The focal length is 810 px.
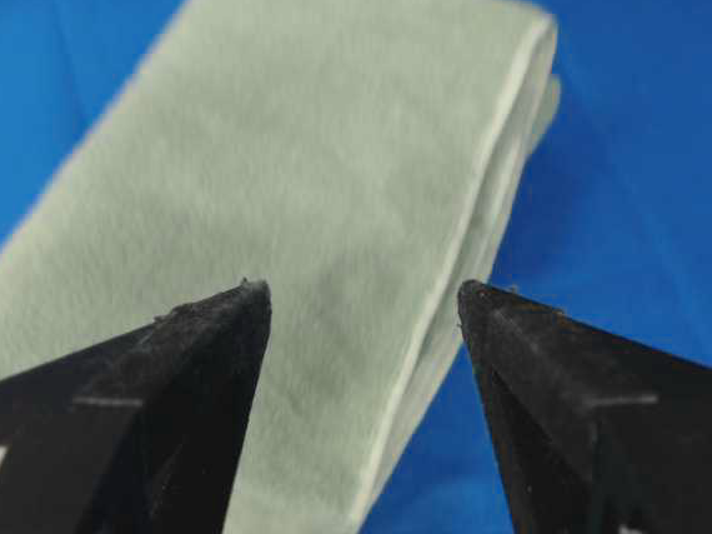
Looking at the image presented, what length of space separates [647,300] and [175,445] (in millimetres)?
382

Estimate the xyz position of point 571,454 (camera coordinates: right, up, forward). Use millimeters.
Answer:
(27, -23, 100)

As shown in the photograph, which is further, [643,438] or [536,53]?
[536,53]

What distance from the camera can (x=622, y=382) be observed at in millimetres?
96

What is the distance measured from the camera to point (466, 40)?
1.313 ft

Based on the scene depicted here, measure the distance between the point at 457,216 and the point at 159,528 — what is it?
0.928ft

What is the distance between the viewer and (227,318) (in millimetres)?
121

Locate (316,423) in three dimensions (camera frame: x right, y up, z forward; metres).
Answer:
(-0.017, -0.068, 0.355)

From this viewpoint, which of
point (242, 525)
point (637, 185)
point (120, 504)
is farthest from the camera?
point (637, 185)

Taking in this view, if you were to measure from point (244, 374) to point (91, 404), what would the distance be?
0.047 m

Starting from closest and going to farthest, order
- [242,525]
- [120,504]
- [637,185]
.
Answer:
[120,504], [242,525], [637,185]

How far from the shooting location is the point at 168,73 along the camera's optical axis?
1.339 ft

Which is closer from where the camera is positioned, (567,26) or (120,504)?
(120,504)

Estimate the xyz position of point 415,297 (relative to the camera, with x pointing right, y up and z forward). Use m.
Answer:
(0.027, -0.014, 0.369)

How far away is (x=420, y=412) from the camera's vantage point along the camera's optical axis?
37.5cm

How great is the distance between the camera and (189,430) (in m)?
0.102

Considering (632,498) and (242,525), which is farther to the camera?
(242,525)

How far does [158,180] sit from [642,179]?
0.893ft

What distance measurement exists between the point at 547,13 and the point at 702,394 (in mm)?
471

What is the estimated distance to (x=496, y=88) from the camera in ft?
1.283

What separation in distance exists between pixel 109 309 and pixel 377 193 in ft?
0.446

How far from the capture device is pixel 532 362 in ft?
0.370

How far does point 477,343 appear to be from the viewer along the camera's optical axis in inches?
5.64
